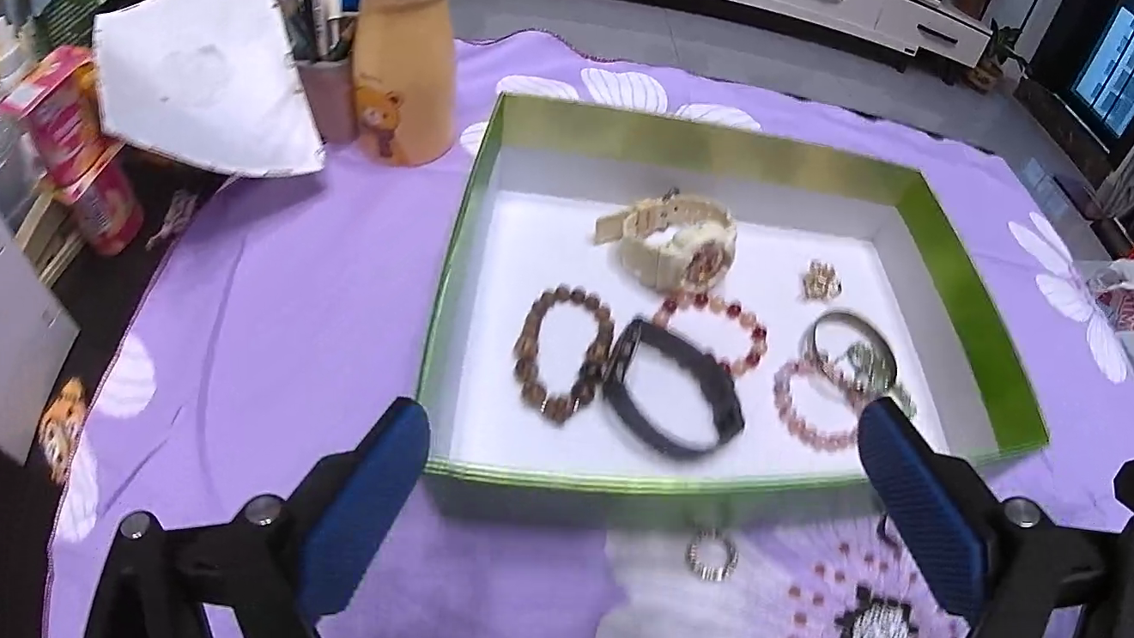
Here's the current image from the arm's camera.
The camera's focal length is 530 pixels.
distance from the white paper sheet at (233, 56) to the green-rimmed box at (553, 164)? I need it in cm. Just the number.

23.5

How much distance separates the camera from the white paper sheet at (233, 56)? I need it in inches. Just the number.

9.9

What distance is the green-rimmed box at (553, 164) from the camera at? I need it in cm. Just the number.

30.8

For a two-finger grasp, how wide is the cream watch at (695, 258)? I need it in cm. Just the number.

8.3

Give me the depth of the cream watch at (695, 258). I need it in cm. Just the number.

28.1

